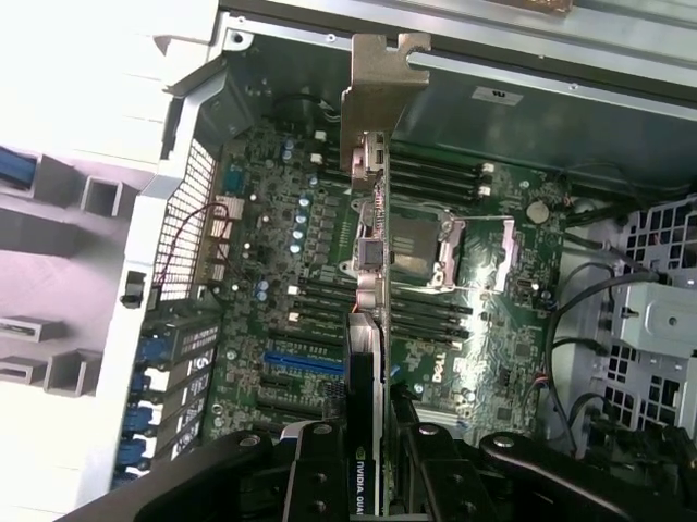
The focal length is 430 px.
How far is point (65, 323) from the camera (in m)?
0.383
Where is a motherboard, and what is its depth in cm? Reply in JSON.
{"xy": [477, 223], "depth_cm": 38.1}
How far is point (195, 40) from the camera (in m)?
0.232
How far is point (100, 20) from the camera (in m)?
0.400
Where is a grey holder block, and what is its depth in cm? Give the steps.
Pixel: (73, 370)
Edges: (68, 396), (76, 350)
Span in pixels = √((76 - 68)² + (396 - 350)²) = 47 px
Physical span ≈ 4.1 cm
Distance from the camera = focal length · physical span / span in pixels = 430 · 4.1 / 47 = 37.5 cm
